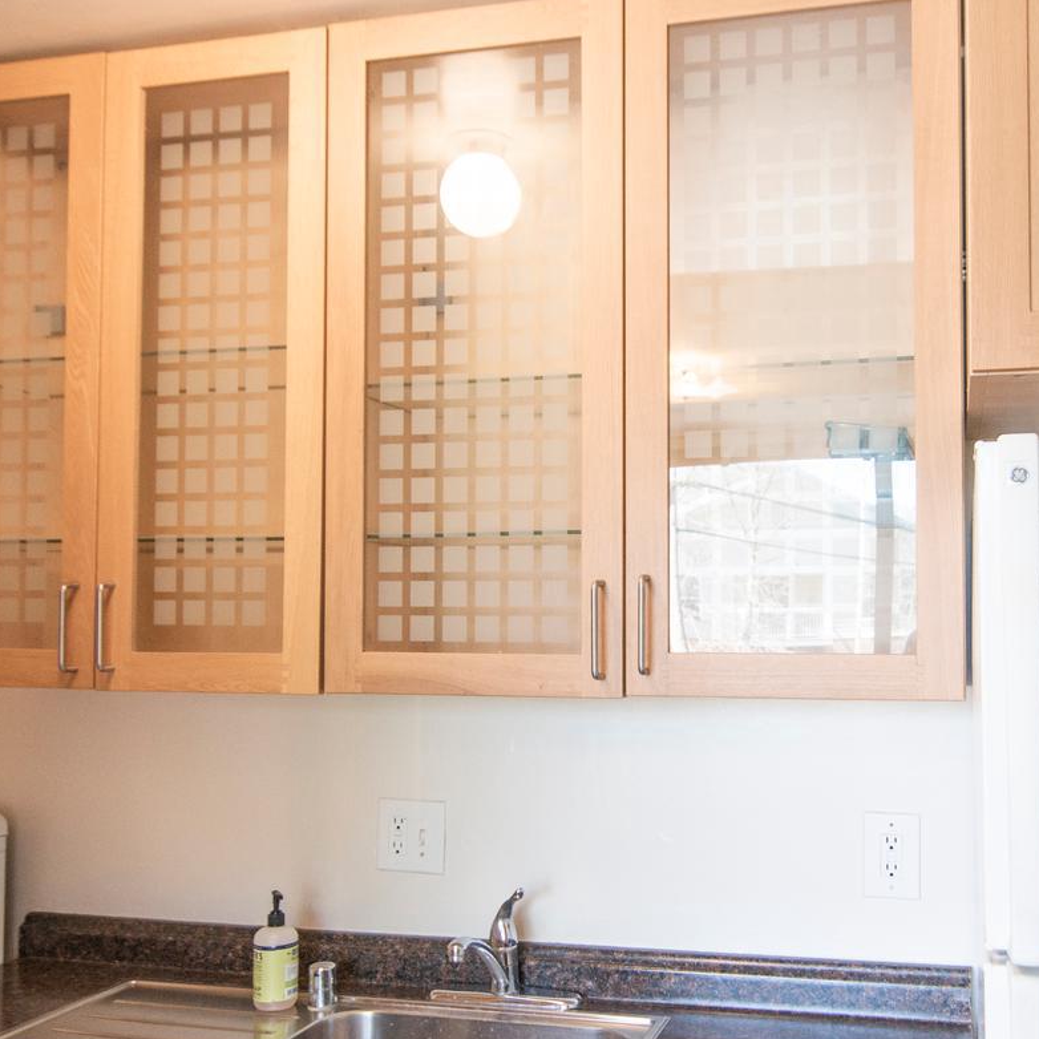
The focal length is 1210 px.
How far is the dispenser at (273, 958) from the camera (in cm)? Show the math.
Opposite edges: (277, 891), (275, 1012)
Real size ~ 19.3 cm
Size in pixels = sqrt((277 - 275)**2 + (1012 - 891)**2) = 121 px
Depth = focal length * real size / size in pixels = 1210 * 19.3 / 121 = 193.0 cm
